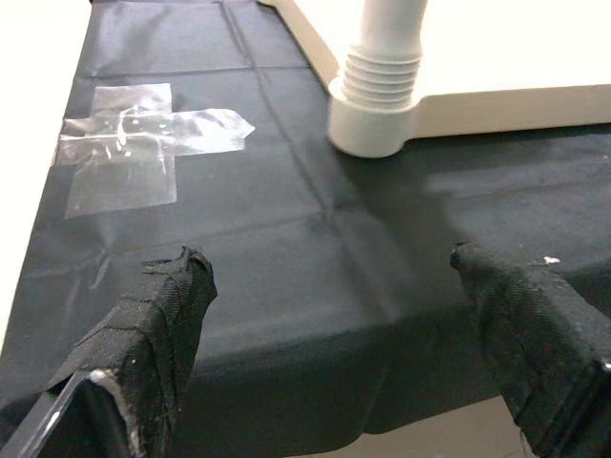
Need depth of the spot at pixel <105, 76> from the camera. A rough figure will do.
I'd say 30 cm.
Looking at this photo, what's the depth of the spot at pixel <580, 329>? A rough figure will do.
Depth: 6 cm.
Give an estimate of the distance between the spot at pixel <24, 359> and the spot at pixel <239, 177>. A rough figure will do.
It comes to 13 cm.
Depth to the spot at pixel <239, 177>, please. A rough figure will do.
23 cm or so.
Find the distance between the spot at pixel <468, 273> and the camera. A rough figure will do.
10 cm or so.
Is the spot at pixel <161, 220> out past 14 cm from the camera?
yes
